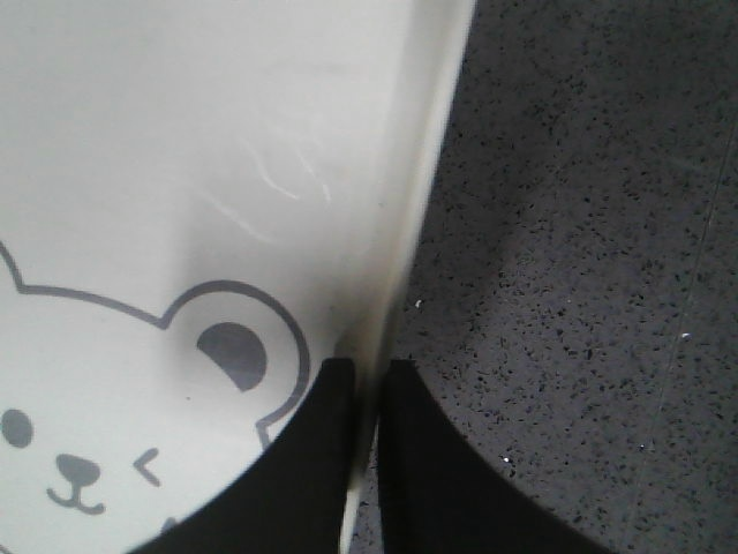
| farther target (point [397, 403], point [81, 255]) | Point [81, 255]. |
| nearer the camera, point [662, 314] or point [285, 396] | Point [285, 396]. |
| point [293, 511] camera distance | 6.6 cm. |
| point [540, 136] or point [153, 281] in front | Point [153, 281]. |
